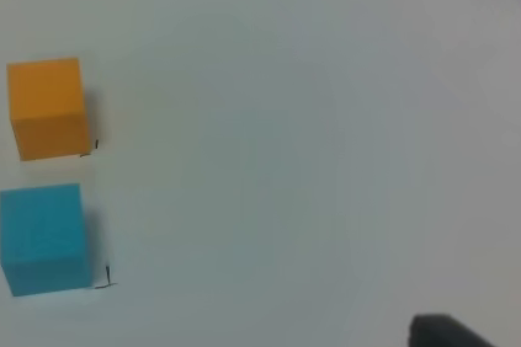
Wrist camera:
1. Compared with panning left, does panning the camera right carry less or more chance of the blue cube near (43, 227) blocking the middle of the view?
less
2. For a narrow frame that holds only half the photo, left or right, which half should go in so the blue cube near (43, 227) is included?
left
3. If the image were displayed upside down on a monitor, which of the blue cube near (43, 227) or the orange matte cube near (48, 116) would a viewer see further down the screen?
the orange matte cube
